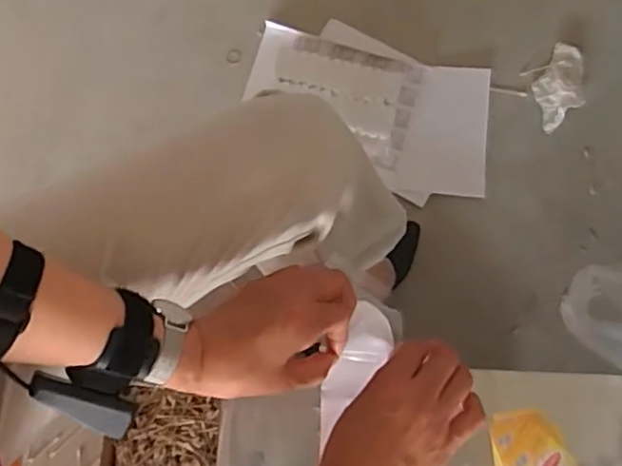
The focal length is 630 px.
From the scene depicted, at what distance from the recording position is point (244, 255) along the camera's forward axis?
529 mm

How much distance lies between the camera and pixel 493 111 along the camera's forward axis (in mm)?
1053

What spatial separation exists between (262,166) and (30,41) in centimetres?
79.7

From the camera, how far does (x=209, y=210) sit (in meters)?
0.49

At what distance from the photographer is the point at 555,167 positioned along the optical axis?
103.5 cm

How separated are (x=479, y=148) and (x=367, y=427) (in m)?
0.69

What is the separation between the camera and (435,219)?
100.3 centimetres

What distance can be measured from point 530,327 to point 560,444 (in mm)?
470

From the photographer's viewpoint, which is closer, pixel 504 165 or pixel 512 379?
pixel 512 379

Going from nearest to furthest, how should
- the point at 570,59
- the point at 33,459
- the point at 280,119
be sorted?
1. the point at 280,119
2. the point at 33,459
3. the point at 570,59

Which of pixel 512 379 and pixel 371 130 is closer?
pixel 512 379

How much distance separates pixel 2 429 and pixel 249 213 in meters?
0.25

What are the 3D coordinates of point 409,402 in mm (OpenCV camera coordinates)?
(67, 116, 432)

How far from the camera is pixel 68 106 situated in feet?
3.48

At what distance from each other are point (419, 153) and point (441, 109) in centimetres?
8.4

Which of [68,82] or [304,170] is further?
[68,82]

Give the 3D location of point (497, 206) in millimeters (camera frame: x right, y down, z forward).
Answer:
(299, -42, 1009)

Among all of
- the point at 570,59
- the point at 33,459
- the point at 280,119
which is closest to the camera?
the point at 280,119

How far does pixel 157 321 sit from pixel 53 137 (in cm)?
72.5

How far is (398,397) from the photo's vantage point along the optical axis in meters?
0.43

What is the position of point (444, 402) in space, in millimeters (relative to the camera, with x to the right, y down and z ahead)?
(94, 119, 442)

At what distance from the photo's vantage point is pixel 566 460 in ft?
1.64

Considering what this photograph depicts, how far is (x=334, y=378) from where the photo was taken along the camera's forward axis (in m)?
0.51
